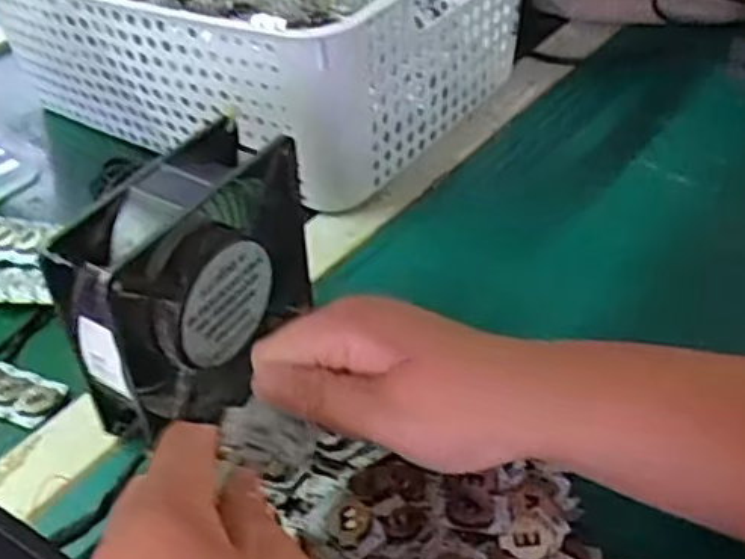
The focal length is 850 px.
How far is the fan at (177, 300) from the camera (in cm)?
39.4
